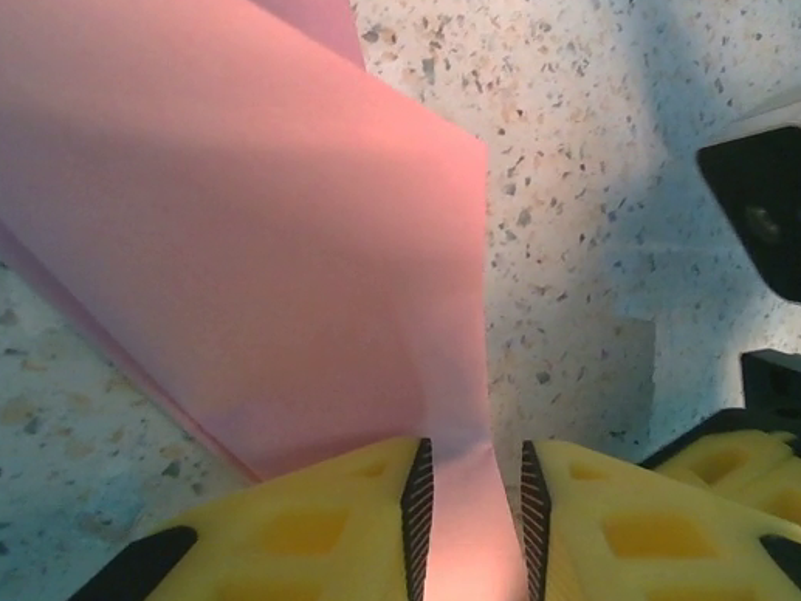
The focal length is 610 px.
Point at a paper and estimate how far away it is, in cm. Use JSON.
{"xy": [206, 216], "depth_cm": 8.3}
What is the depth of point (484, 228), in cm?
11.6
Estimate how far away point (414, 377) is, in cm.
10.8
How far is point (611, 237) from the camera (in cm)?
14.2
